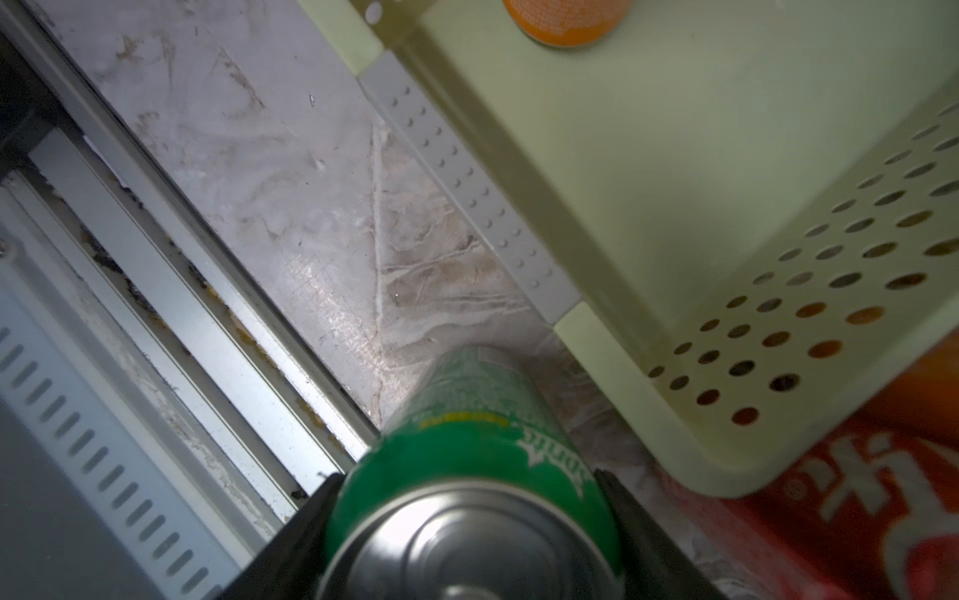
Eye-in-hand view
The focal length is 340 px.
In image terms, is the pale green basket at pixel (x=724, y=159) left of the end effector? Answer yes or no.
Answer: no
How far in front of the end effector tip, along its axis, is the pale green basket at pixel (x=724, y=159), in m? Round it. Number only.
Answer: 0.12
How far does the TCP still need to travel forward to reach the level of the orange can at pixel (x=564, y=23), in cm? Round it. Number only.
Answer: 12
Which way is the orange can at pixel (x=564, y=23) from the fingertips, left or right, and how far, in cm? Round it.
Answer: right by 4
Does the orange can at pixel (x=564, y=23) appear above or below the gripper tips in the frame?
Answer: above
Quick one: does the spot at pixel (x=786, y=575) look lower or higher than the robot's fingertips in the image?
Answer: lower
